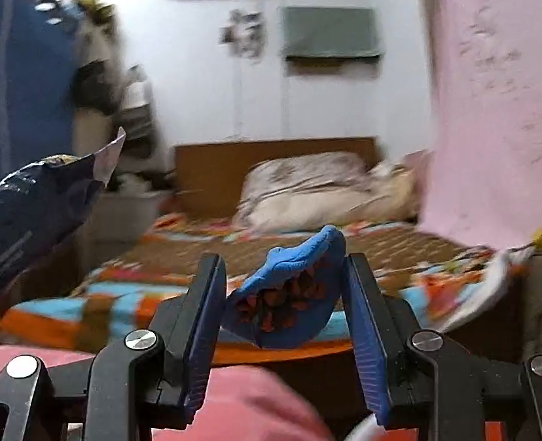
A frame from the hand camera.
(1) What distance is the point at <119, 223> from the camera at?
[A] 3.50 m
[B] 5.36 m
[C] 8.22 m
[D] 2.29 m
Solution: D
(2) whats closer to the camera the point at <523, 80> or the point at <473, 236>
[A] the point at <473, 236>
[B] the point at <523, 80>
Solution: B
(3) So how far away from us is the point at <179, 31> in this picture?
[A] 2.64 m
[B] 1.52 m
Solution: A
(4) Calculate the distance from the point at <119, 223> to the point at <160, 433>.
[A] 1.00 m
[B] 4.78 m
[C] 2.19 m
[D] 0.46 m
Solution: C
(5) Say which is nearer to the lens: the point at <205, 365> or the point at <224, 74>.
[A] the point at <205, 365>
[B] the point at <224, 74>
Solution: A
